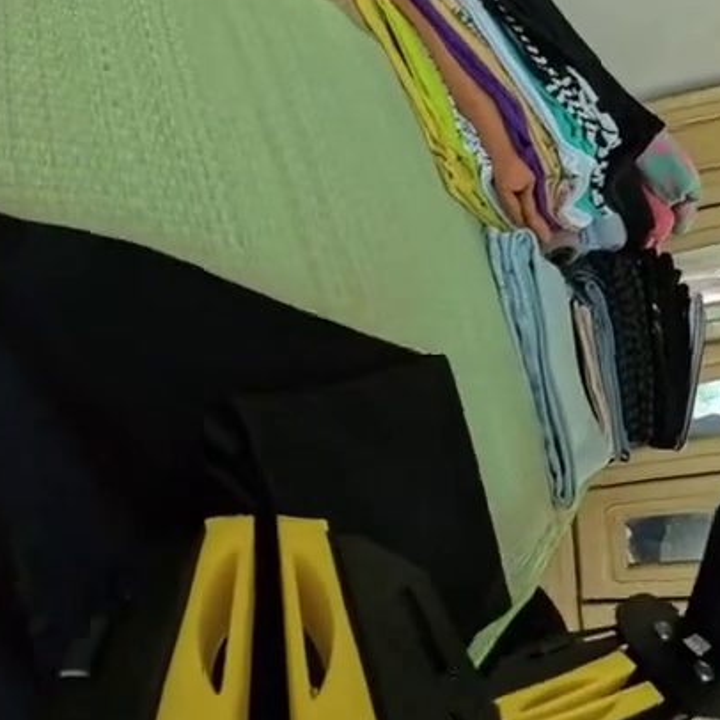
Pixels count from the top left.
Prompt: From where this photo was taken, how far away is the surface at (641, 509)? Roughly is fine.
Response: 178 cm

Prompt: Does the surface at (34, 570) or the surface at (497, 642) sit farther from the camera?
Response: the surface at (497, 642)

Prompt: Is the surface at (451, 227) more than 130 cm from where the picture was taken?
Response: no

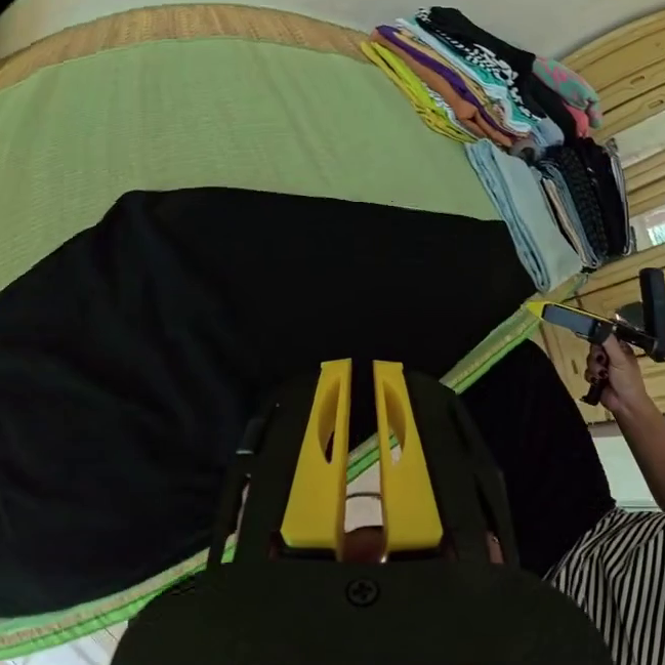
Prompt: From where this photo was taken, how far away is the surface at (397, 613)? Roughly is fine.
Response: 4 cm

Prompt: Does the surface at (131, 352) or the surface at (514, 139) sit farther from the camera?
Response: the surface at (514, 139)

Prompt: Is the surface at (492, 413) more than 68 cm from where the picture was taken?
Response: no

